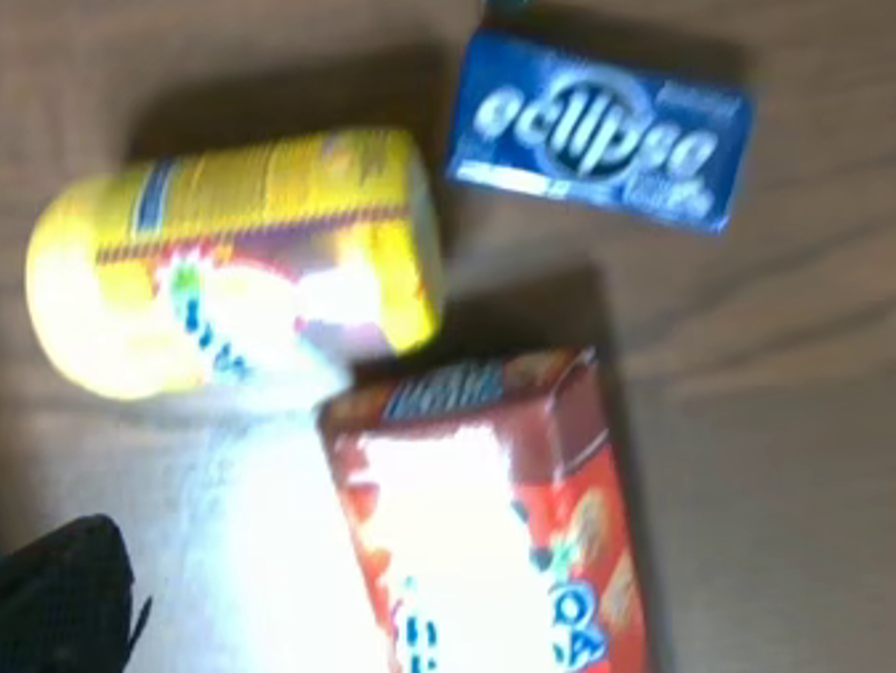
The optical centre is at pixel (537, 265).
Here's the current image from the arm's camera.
Give three numbers, x, y, z, in cm: the position of the blue packet relative to the camera, with axes x right, y up, z backward. [1.2, 3.5, -22.6]
